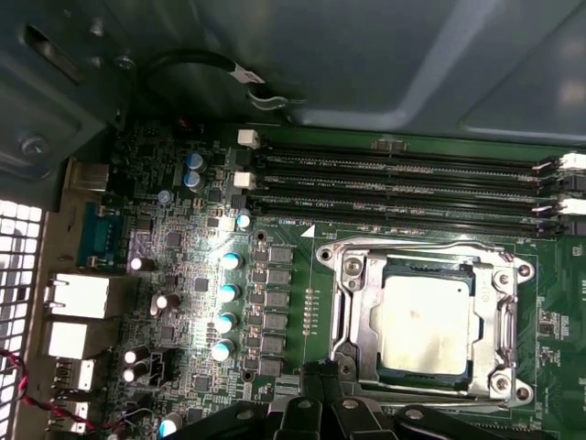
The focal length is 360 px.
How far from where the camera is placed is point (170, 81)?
5.77 inches

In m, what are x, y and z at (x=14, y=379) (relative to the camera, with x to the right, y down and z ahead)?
(-0.105, 0.058, 0.136)

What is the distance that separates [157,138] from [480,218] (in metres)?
0.165

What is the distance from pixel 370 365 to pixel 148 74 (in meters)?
0.151

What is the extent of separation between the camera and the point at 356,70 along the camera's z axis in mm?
138

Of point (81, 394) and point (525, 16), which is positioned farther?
point (81, 394)

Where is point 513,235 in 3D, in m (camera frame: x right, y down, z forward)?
(0.106, 0.005, 0.172)

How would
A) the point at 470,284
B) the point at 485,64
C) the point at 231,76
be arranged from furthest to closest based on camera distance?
the point at 470,284 > the point at 231,76 > the point at 485,64

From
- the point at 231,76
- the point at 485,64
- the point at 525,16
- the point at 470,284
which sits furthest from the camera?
the point at 470,284

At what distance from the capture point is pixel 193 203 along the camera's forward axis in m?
0.181

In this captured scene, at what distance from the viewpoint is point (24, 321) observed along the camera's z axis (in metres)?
0.139

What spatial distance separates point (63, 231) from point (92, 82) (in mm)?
68

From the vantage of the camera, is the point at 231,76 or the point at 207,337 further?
the point at 207,337

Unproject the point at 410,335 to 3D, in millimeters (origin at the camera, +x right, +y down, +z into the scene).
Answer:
(53, 50, 162)

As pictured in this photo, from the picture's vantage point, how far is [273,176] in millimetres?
179

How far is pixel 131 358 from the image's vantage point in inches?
6.36

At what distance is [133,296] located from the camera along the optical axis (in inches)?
6.84

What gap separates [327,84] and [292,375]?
0.429 feet

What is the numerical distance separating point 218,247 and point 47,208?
7.3 centimetres

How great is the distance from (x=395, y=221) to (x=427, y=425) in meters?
0.100

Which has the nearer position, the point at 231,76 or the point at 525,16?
the point at 525,16

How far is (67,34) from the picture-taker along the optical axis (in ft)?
0.352

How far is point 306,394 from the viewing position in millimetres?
112
